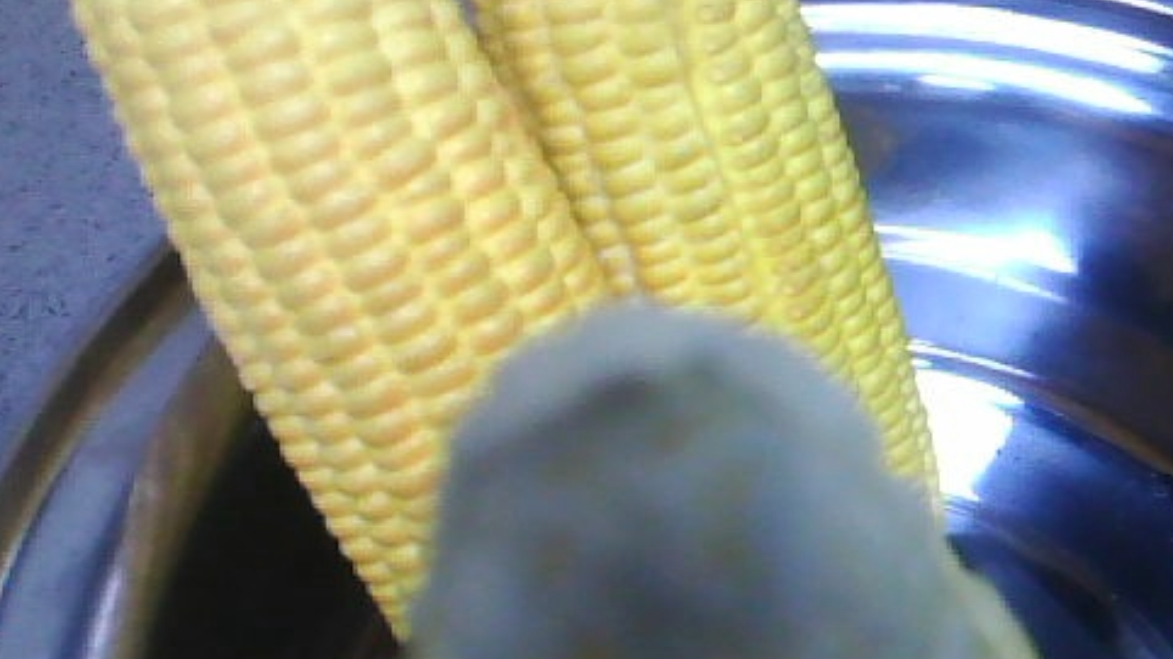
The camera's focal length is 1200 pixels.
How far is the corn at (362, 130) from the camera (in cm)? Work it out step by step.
Actual size ≈ 4.3 cm
Opposite edges: (170, 233), (488, 64)
Apparent size = √((488 - 170)² + (233 - 64)²) = 360 px
Distance from the camera = focal length × actual size / apparent size = 1200 × 4.3 / 360 = 14.3 cm
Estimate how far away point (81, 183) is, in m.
0.38
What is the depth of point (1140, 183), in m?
0.22
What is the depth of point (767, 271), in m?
0.18
